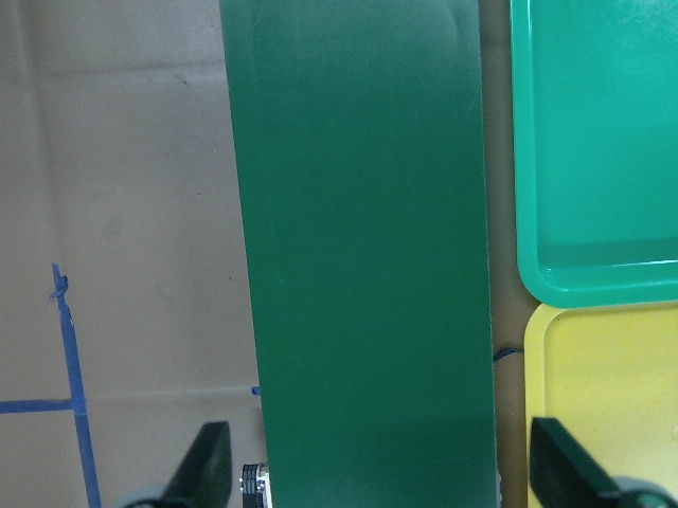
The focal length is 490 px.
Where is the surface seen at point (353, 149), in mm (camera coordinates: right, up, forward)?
(5, 60, 291)

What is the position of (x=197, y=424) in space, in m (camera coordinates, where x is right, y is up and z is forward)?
(-0.118, -0.140, 0.392)

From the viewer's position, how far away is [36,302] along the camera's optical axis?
14.85 inches

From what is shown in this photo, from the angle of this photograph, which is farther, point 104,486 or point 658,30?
point 104,486

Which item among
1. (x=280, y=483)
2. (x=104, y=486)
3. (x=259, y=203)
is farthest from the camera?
(x=104, y=486)

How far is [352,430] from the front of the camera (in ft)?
1.032

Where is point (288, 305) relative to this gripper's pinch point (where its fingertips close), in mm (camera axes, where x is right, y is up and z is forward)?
(-46, 26, 143)

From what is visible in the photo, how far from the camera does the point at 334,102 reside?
0.287m

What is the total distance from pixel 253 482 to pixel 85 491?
15.9 cm

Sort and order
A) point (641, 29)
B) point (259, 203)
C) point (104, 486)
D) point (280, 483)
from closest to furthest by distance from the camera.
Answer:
point (259, 203)
point (280, 483)
point (641, 29)
point (104, 486)

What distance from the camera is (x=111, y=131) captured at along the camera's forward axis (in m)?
0.360

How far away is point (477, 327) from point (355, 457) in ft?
0.379

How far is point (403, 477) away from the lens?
32.0cm

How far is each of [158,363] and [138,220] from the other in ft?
0.370

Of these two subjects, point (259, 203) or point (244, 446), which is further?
point (244, 446)

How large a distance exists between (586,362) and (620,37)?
0.798ft

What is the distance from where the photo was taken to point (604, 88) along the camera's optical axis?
13.93 inches

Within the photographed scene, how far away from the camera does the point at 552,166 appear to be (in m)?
0.362

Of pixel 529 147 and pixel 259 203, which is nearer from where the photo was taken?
pixel 259 203

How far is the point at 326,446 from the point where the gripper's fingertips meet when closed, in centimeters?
17.1

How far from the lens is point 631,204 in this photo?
1.198 feet

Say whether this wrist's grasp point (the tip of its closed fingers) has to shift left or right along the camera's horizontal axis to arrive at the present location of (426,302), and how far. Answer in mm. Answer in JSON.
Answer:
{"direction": "right", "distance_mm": 39}

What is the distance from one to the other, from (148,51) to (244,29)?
0.112 metres

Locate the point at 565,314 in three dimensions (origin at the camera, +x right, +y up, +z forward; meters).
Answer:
(0.169, -0.049, 0.376)

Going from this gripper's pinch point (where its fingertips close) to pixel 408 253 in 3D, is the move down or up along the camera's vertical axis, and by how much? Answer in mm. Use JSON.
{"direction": "up", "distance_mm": 58}

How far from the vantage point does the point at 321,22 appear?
0.921ft

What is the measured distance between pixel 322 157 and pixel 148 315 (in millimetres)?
196
